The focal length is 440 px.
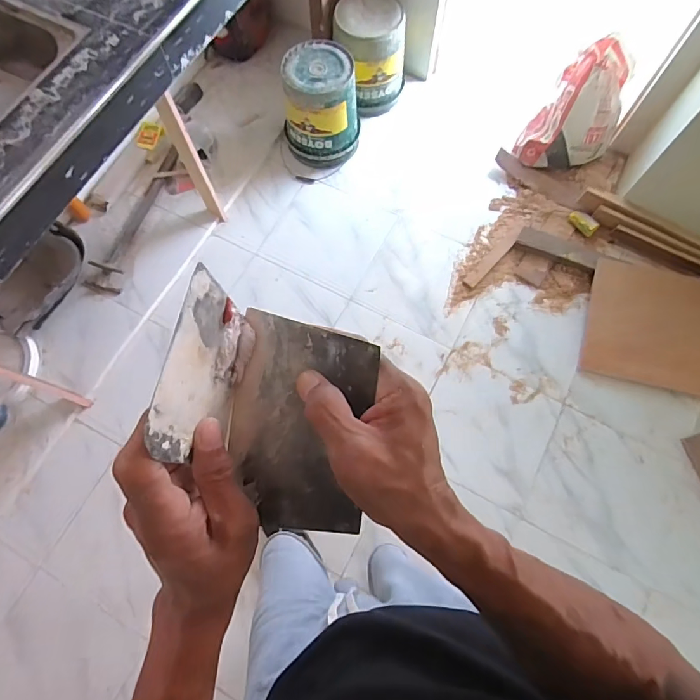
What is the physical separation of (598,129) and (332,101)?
2.806 ft

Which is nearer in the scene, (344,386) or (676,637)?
(344,386)

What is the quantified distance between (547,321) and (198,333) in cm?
138.0

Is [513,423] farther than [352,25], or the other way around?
[352,25]

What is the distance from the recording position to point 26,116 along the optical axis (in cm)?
86.8

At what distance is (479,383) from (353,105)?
3.379 feet

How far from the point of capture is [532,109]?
1.61 m

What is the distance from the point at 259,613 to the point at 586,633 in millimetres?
511

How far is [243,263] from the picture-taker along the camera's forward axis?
1553 mm

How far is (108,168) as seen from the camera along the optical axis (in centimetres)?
160.0

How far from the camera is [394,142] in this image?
1653 millimetres

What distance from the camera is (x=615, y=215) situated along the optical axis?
56.16 inches

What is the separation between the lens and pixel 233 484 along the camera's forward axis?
255mm

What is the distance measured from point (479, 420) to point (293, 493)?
46.71 inches

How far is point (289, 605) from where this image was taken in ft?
2.06

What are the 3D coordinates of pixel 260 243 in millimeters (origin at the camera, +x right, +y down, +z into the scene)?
(-316, -379, 1571)

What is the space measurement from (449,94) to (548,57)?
1.199 ft

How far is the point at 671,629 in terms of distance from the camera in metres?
1.18

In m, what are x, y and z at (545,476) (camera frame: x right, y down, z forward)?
(0.575, 0.372, 1.303)

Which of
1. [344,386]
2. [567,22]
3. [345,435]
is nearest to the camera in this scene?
[345,435]

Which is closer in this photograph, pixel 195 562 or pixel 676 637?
pixel 195 562

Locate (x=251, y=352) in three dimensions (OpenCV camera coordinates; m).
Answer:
(-0.063, 0.002, 0.282)

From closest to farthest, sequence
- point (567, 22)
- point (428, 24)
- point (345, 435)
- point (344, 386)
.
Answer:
point (345, 435)
point (344, 386)
point (567, 22)
point (428, 24)
